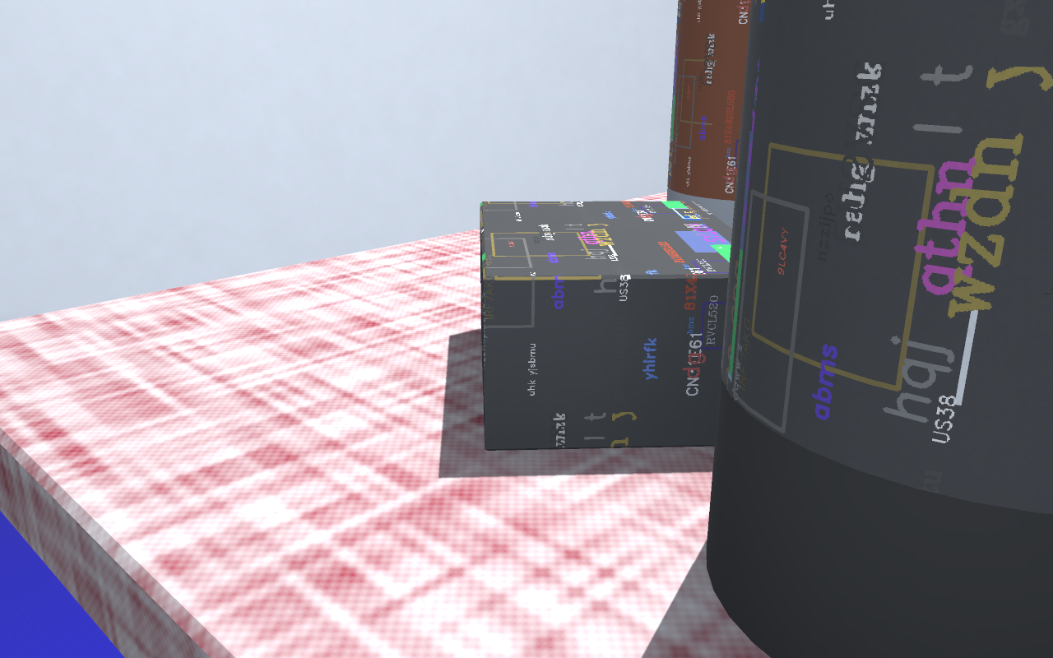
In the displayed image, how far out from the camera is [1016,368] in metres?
0.112

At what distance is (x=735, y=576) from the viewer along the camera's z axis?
0.155 meters

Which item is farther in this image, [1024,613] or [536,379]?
[536,379]

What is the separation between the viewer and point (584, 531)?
18.6 centimetres

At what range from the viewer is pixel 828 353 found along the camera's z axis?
0.127 m

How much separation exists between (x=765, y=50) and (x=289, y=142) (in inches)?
93.77

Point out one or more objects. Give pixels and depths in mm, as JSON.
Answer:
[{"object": "box", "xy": [601, 323], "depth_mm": 211}]

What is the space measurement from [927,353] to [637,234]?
0.140 meters

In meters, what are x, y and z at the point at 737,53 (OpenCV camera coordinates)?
(0.076, -0.099, 0.318)

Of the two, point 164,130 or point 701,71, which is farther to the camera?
point 164,130

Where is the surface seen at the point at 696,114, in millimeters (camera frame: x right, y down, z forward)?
(64, -81, 334)

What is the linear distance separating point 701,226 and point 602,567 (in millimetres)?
123

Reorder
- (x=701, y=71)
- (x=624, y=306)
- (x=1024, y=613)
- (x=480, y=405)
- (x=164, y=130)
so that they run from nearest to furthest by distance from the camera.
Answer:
(x=1024, y=613) → (x=624, y=306) → (x=480, y=405) → (x=701, y=71) → (x=164, y=130)

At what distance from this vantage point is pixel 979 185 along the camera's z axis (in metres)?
0.108

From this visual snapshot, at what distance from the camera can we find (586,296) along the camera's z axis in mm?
209

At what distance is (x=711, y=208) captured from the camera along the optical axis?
33.8 cm

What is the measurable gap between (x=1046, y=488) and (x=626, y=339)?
109mm

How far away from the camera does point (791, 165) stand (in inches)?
5.06
